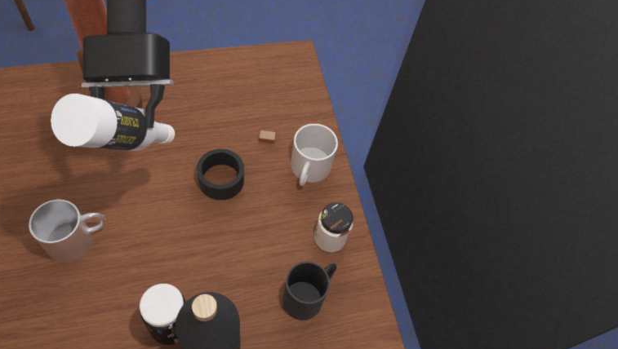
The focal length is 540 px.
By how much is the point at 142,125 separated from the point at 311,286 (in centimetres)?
47.6

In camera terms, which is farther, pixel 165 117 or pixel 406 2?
pixel 406 2

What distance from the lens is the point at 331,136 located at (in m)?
1.110

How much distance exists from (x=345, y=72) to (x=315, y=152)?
114.1 centimetres

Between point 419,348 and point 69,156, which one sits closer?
point 69,156

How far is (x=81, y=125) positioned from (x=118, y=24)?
16.7cm

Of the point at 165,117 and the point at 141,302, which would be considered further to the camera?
the point at 165,117

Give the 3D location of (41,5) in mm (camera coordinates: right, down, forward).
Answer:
(-1136, -719, 2255)

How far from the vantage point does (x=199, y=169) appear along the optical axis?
107.0 cm

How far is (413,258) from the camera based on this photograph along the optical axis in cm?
164.2

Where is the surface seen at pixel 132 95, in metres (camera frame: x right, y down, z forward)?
(-0.384, -0.172, 1.160)

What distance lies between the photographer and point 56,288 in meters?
0.966

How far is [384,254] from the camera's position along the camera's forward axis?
1.837 meters

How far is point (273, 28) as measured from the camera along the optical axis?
232.9 cm

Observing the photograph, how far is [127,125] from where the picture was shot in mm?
664

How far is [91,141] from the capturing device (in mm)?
609

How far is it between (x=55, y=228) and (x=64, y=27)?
4.867 ft
